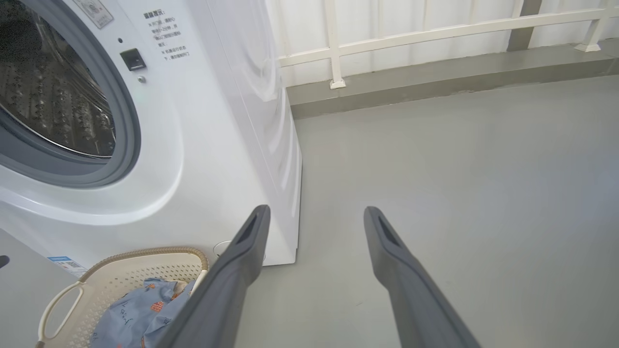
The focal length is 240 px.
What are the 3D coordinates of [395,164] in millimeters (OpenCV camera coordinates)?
(262, -27, 715)

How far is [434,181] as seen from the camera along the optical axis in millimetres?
630

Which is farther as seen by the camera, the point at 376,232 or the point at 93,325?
the point at 93,325

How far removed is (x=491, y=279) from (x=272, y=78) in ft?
1.876

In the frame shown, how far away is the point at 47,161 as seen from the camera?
1.247 ft

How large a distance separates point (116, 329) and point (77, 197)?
242mm

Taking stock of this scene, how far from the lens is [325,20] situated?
3.021 feet

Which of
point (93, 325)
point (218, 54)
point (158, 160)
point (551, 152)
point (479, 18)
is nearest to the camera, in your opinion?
point (218, 54)

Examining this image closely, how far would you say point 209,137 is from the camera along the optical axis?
0.301m

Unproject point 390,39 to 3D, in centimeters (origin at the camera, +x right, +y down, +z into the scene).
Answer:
(33.6, -54.0, 95.3)

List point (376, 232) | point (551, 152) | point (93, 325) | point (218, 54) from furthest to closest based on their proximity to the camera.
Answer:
point (551, 152)
point (93, 325)
point (218, 54)
point (376, 232)

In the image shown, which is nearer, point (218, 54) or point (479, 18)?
point (218, 54)

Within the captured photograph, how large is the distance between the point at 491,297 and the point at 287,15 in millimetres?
1052

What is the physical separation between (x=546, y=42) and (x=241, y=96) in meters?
1.407

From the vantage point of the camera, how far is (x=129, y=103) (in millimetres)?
295

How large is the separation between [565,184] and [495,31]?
0.821 m

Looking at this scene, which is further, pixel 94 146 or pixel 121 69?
pixel 94 146

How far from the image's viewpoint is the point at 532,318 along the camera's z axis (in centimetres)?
36.1

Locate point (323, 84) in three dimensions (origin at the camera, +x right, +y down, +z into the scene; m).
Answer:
(0.074, -0.407, 1.099)

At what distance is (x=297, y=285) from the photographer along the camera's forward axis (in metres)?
0.483

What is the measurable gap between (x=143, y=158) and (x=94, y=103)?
264 mm

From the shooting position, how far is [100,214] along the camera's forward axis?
0.429 meters

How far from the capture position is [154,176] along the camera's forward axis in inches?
14.53
